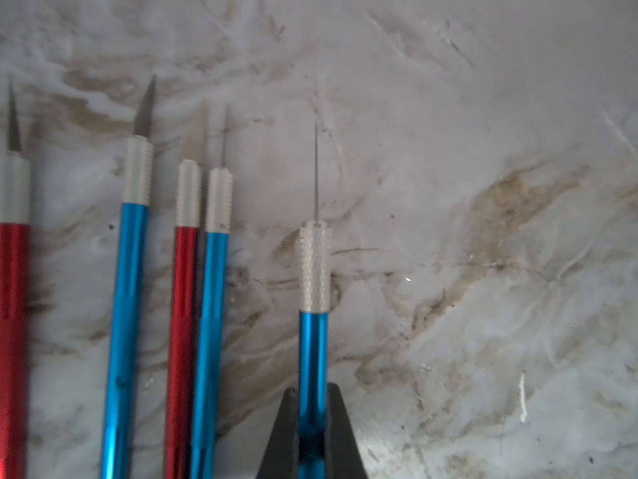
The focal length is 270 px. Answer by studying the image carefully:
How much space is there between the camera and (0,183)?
0.079 metres

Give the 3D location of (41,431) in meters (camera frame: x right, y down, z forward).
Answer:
(-0.092, 0.059, 0.081)

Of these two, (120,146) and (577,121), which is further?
(577,121)

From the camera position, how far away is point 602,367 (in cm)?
12.0

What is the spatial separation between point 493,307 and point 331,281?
67 mm

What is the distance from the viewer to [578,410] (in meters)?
0.117

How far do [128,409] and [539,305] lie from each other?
0.159 meters

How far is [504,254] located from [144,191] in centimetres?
13.8

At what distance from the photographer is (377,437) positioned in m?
0.101

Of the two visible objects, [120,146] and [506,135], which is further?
[506,135]

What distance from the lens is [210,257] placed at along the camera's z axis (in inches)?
3.49

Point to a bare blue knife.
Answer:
[312, 331]

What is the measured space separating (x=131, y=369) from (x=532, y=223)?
0.525 feet

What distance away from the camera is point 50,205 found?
0.279 feet

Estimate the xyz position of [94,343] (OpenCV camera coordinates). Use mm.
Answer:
(-76, 33, 85)

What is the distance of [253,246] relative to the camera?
0.316 feet

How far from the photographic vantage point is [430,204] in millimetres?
109
